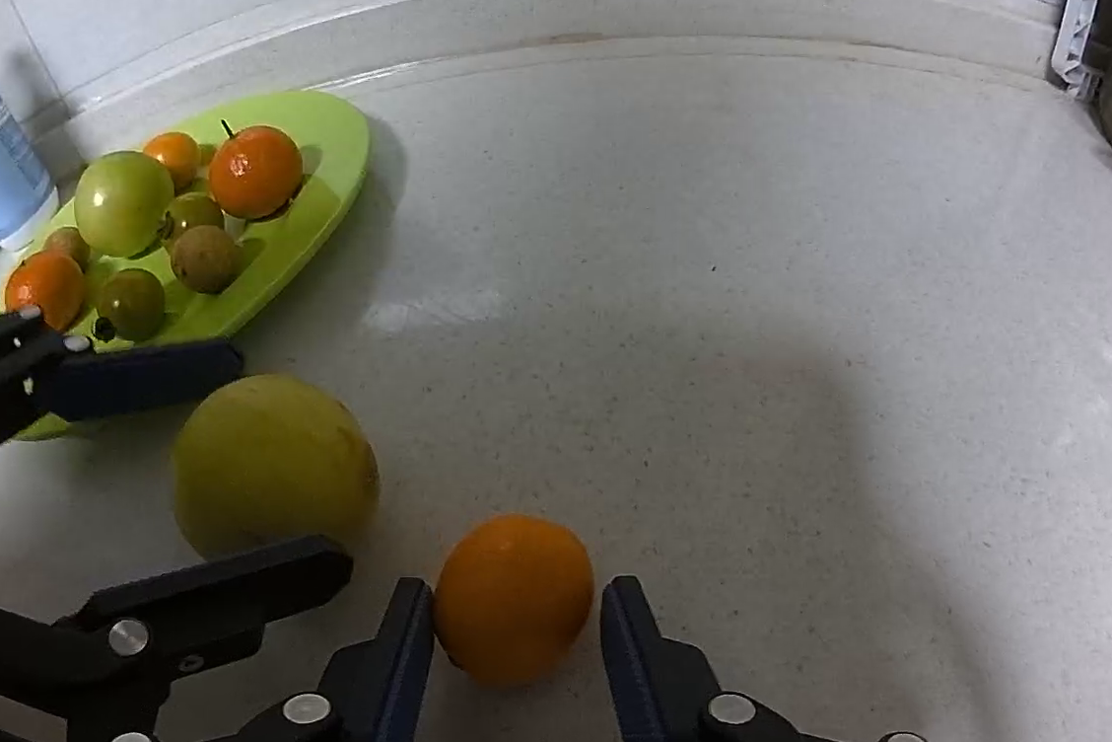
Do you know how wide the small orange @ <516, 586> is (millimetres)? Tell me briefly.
About 29 millimeters across.
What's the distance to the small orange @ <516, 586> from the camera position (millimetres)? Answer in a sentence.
I'd say 109 millimeters.
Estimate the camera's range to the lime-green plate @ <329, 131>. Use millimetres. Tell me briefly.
Approximately 241 millimeters.
